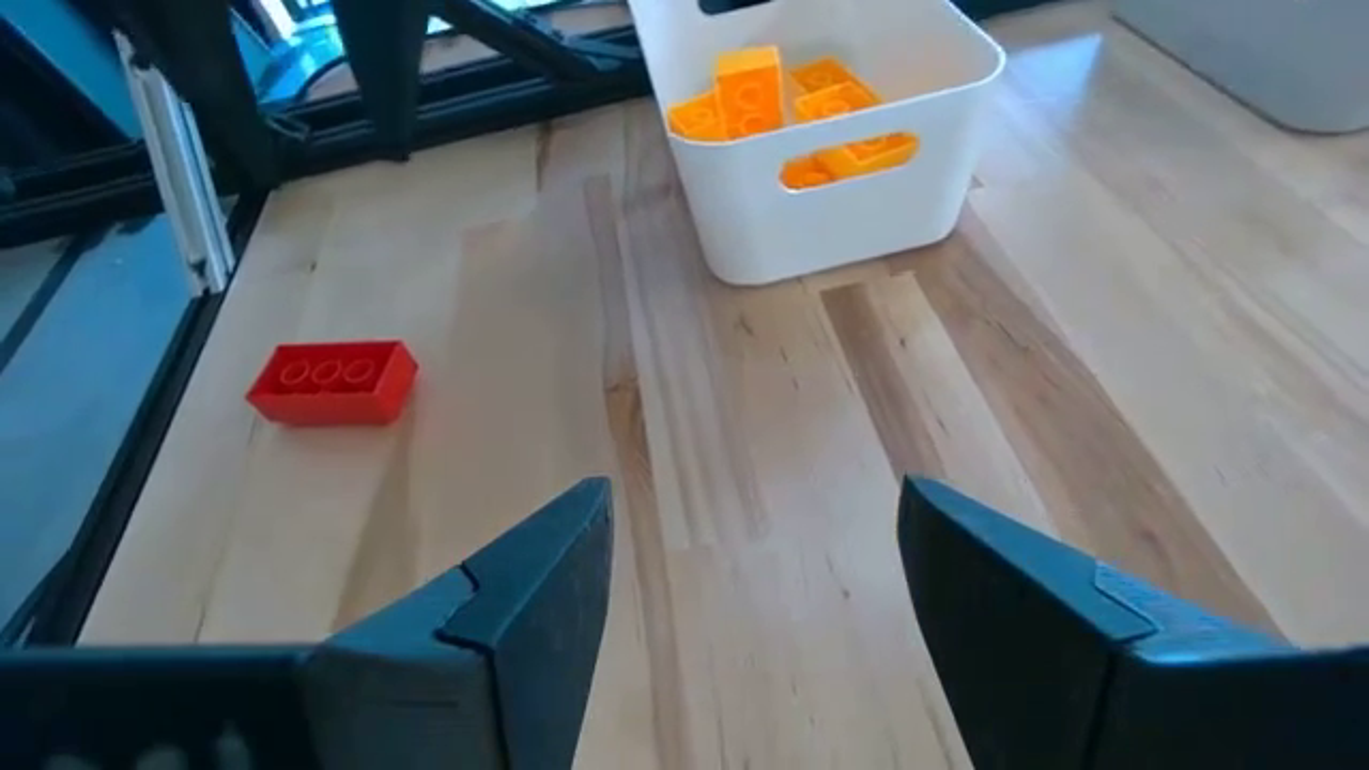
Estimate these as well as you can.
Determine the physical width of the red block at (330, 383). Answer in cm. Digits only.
3.7
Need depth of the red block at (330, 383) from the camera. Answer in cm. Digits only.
30.0
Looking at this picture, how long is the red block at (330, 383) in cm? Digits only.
6.9
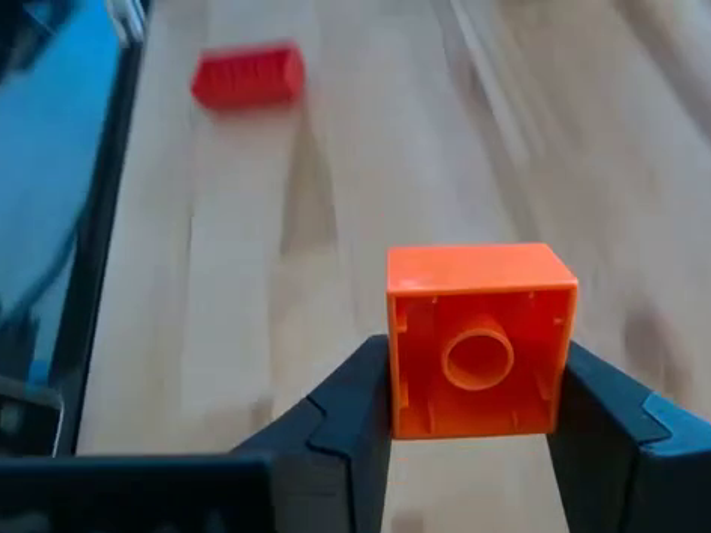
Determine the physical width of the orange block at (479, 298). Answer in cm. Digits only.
3.1
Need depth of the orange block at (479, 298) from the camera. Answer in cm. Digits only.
8.3
